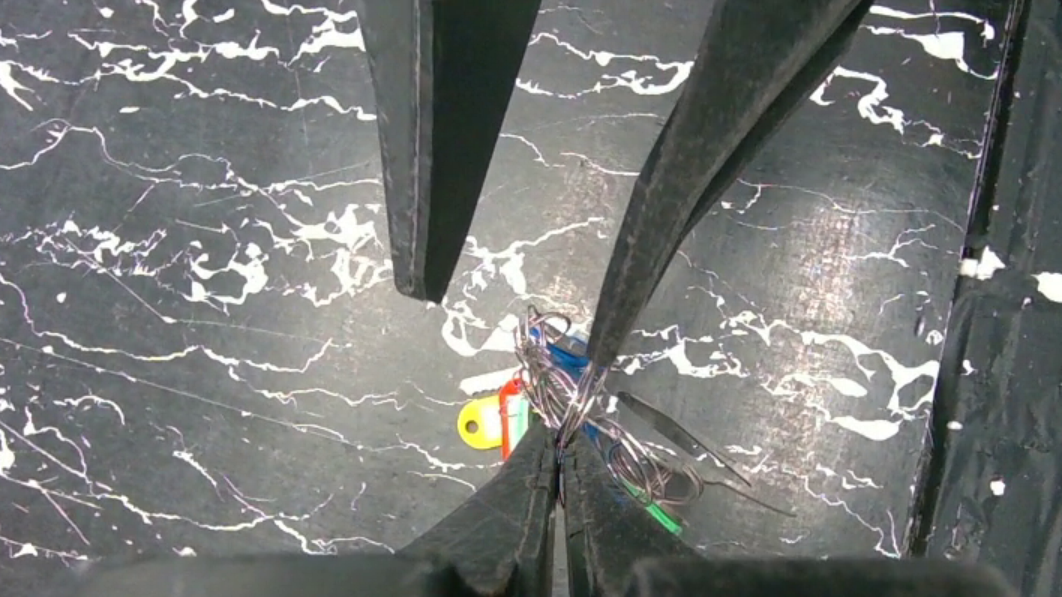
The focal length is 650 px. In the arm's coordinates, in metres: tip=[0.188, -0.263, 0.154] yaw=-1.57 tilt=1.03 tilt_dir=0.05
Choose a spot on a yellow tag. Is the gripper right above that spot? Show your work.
Yellow tag: at (480, 413)
Where the gripper would land: (591, 447)
Gap right in the image ≈ -0.049 m
Gap up in the image ≈ 0.015 m
Image right, in the arm's axes = (cos(yaw), sin(yaw)) = (cos(-1.57), sin(-1.57)) = (0.001, -1.000)
Image up, in the arm's axes = (-sin(yaw), cos(yaw)) = (1.000, 0.001)
Move = gap right × image right + gap up × image up = -0.049 × (0.001, -1.000) + 0.015 × (1.000, 0.001) = (0.015, 0.049) m
Goal = tip + move = (0.188, -0.263) + (0.015, 0.049) = (0.203, -0.214) m
Distance to move = √(0.015² + 0.049²) = 0.051 m
Lined up (within 0.02 m)? 0.051 ≥ 0.02, so no
